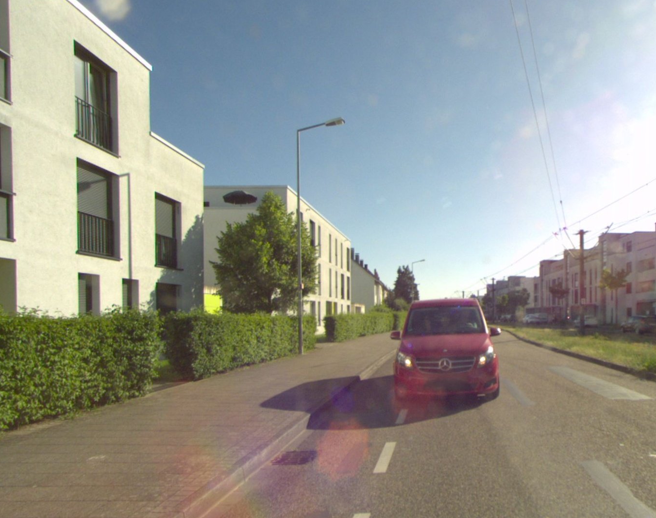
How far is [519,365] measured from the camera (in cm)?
1239

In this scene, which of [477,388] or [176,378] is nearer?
[477,388]

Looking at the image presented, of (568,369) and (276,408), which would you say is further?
(568,369)

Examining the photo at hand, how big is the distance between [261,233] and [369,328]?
14434mm

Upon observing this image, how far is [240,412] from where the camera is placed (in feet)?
24.8

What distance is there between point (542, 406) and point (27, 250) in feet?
37.0

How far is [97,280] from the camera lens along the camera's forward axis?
531 inches

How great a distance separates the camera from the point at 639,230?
1999 inches

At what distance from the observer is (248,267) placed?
17537 millimetres

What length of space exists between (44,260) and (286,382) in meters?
5.97

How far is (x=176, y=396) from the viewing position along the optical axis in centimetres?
919

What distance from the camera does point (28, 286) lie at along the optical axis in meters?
11.6

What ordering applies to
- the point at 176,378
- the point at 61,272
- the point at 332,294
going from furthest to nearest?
the point at 332,294 → the point at 61,272 → the point at 176,378

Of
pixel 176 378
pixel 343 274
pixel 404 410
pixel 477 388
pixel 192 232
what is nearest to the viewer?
pixel 477 388

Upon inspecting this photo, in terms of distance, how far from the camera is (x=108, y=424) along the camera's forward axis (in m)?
7.16

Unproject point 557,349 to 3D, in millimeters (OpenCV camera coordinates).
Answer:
(8878, 3424, 15304)

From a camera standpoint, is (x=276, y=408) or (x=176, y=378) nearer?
(x=276, y=408)

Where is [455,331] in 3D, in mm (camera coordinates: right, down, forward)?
(2817, 1569, 9269)

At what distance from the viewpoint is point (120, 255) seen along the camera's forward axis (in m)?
14.3

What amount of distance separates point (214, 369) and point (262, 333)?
2958 mm

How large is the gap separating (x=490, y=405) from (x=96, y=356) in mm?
6366

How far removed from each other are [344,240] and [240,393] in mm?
34335

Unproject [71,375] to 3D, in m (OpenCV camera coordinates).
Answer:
(-3.50, 1.72, 7.34)
